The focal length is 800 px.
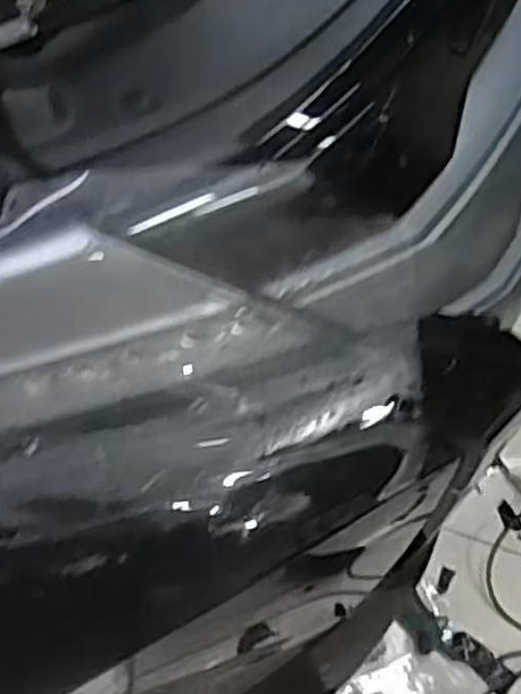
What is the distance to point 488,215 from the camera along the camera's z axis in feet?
1.691

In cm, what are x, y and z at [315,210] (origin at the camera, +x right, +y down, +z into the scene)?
(2.9, -7.1, 41.4)

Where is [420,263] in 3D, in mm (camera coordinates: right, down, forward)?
(93, -49, 468)

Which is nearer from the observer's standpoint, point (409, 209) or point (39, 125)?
point (39, 125)

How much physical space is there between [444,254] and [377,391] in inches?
3.84

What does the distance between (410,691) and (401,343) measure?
0.908 meters

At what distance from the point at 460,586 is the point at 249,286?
1.033 metres

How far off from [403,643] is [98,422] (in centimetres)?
98.3

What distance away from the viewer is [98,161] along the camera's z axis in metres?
0.364

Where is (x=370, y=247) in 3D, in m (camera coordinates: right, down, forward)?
(0.060, -0.055, 0.438)

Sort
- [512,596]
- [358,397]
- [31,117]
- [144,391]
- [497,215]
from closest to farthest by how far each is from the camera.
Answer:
1. [31,117]
2. [144,391]
3. [358,397]
4. [497,215]
5. [512,596]

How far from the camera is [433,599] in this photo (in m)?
1.244

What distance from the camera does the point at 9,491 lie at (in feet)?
1.206

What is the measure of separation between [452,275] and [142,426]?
21.8cm

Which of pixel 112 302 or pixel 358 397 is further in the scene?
pixel 358 397

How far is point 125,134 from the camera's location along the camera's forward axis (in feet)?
1.230

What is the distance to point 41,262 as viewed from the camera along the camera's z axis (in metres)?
0.350

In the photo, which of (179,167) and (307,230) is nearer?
(179,167)

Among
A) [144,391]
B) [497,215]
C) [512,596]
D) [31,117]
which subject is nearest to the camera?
[31,117]

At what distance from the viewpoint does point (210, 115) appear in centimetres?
39.2

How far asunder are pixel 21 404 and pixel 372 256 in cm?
20.1

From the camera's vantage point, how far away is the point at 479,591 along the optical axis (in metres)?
1.300

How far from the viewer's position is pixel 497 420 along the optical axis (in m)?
0.554
